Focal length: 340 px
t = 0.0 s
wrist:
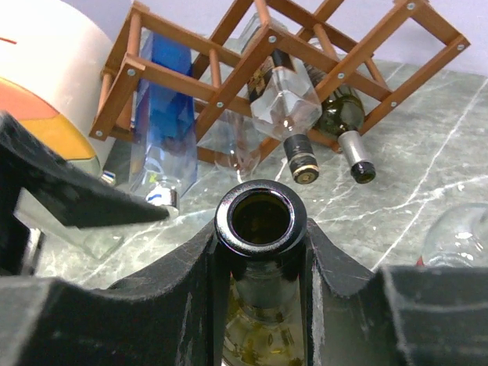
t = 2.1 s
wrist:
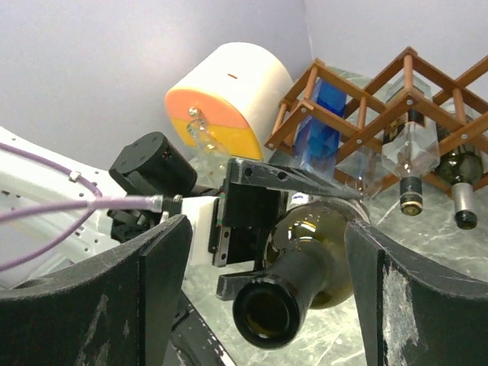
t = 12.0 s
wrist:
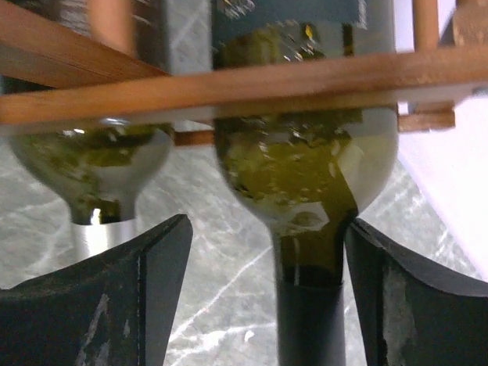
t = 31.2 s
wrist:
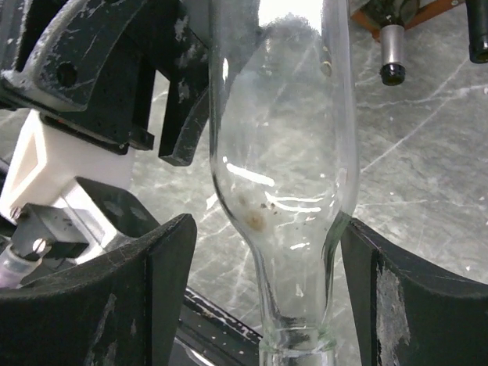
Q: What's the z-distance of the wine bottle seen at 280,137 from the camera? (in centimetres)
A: ~12.4 cm
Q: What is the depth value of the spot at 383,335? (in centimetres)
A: ~8.6 cm
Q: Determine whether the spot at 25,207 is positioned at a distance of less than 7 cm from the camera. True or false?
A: false
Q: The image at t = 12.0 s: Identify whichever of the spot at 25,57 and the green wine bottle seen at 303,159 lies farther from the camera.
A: the green wine bottle seen at 303,159
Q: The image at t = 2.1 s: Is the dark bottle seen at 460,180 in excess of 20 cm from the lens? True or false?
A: true
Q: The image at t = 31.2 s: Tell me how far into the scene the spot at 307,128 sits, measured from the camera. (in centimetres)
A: ~12.3 cm
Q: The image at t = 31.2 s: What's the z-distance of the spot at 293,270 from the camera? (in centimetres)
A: ~12.5 cm
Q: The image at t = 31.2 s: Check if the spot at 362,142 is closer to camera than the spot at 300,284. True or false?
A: false
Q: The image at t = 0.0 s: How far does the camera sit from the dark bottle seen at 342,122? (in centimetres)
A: ~44.4 cm
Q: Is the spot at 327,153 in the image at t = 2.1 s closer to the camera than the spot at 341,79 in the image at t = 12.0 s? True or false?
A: false
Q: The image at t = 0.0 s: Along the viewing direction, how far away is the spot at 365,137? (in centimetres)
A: ~53.7 cm
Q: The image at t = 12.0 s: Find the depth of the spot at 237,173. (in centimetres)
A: ~13.0 cm
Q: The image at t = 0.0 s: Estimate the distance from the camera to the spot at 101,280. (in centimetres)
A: ~50.0 cm
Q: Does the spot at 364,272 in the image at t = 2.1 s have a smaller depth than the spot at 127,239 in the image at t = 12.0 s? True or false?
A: true
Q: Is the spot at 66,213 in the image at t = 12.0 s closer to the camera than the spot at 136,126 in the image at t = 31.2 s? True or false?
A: false
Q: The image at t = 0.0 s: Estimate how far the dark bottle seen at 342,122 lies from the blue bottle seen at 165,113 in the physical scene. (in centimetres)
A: ~22.6 cm
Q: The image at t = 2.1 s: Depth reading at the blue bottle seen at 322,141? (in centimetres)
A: ~55.1 cm
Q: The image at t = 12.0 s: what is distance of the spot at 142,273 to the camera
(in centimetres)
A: ~10.4 cm
